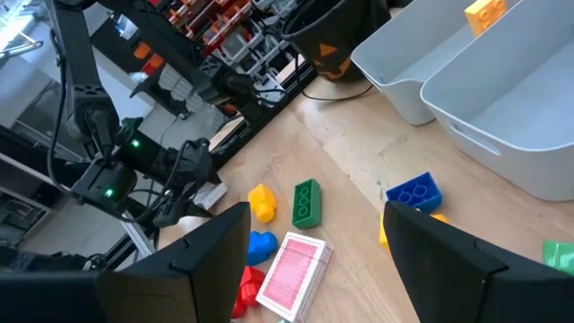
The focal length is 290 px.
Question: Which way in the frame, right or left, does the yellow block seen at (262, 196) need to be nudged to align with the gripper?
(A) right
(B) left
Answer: A

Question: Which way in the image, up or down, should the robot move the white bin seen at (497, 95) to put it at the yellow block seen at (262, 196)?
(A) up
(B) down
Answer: B

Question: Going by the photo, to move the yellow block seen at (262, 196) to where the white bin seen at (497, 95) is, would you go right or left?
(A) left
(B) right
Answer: B

